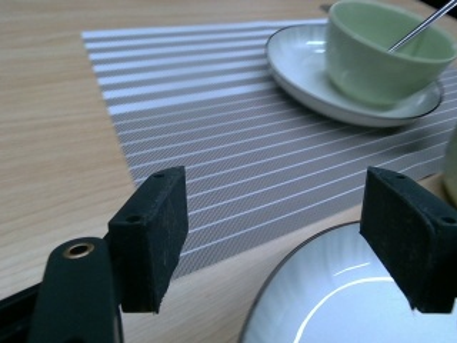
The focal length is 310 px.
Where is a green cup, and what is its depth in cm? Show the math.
Position in the image: (377, 75)
Edges: (326, 41), (443, 70)
Size in the image = √((443 - 326)² + (70 - 41)²) = 121 px
Actual size ≈ 10.1 cm
Depth = focal length · actual size / size in the image = 310 · 10.1 / 121 = 25.9 cm
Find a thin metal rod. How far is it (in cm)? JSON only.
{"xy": [423, 26], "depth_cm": 31.2}
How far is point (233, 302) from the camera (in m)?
0.169
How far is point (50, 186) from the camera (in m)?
0.199
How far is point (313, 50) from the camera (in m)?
0.368
